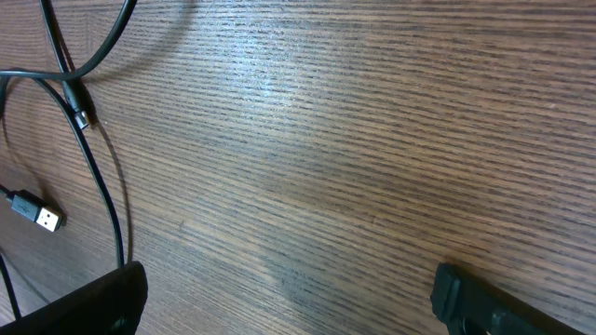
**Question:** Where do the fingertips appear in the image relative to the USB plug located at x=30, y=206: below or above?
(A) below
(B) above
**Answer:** A

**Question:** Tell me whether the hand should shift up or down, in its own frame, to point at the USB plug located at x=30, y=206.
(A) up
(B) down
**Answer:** B

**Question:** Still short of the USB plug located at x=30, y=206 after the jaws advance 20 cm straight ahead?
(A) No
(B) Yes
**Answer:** A

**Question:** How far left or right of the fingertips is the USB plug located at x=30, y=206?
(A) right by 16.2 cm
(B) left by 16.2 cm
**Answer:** B

